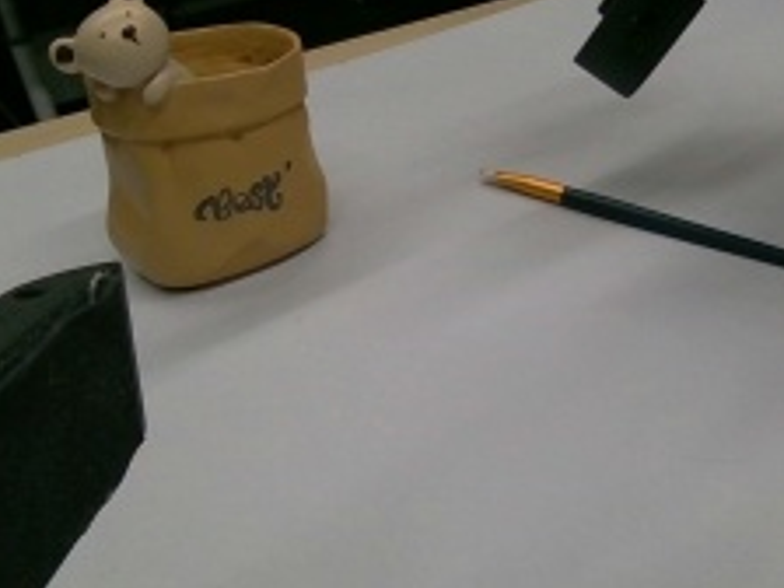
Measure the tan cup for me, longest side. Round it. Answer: Best guess, 0.10 m.
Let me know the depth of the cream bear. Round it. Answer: 0.23 m from the camera.
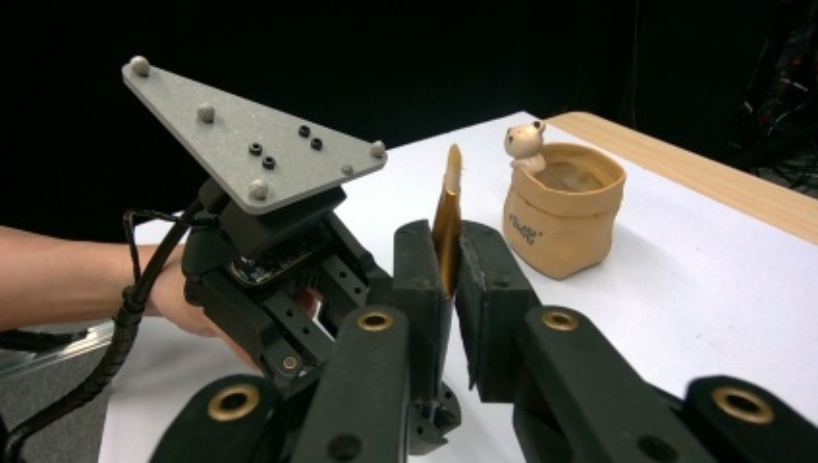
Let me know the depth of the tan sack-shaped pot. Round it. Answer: 0.27 m from the camera.
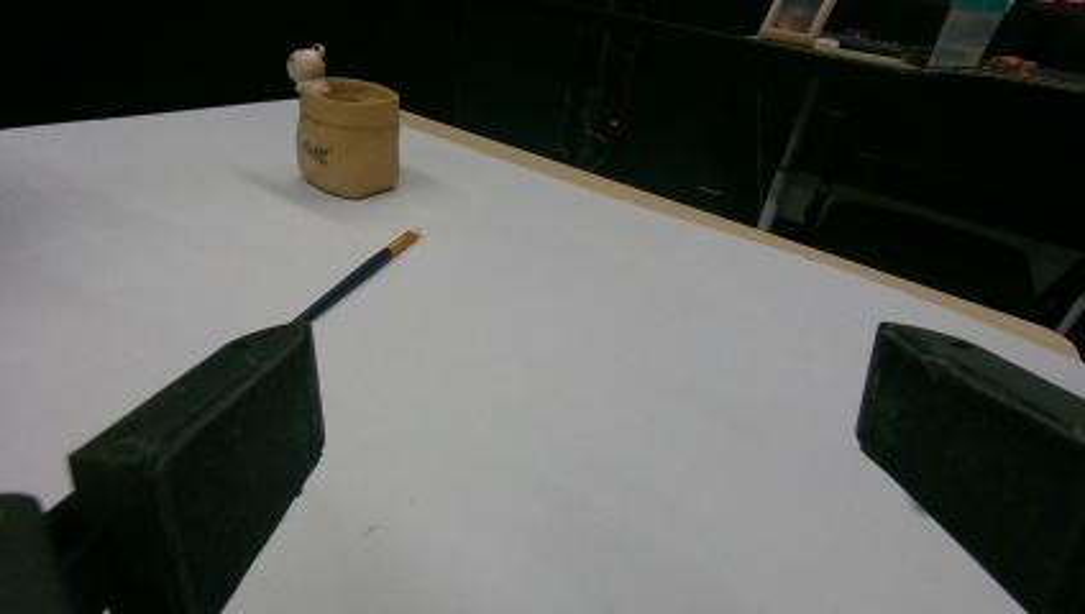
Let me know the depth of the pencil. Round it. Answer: 0.39 m from the camera.
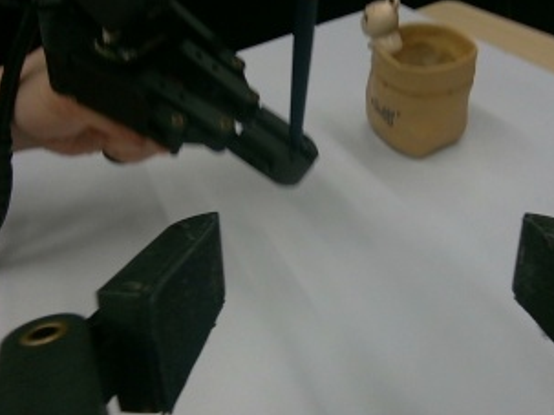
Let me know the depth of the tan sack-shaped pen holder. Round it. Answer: 0.26 m from the camera.
